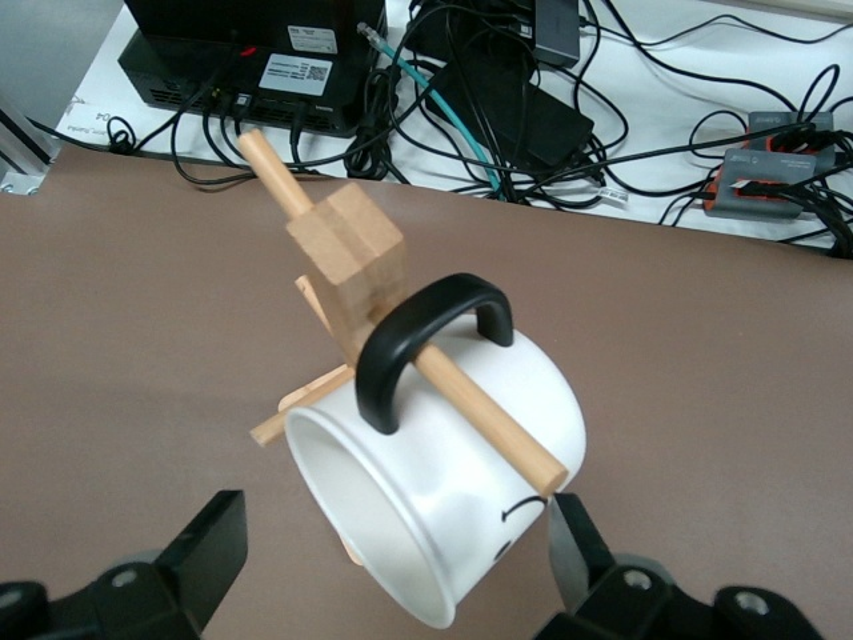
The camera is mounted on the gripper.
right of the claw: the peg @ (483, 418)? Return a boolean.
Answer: True
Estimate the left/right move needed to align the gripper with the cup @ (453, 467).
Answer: My estimate is 0.7 inches to the right.
